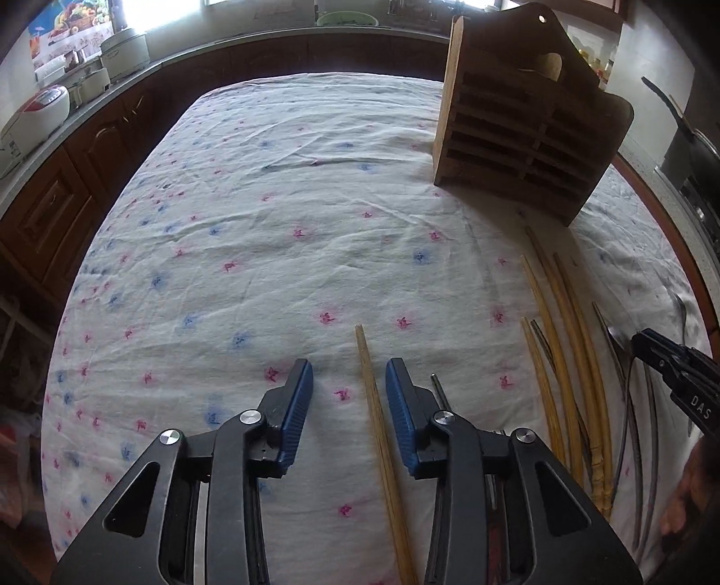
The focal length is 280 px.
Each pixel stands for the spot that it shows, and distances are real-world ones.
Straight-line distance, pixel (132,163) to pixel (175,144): 91 cm.
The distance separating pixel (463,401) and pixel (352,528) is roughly 8 cm.
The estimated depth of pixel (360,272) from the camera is 16 cm.
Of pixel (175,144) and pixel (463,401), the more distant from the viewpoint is pixel (175,144).
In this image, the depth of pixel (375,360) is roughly 13 cm.
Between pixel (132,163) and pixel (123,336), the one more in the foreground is pixel (123,336).
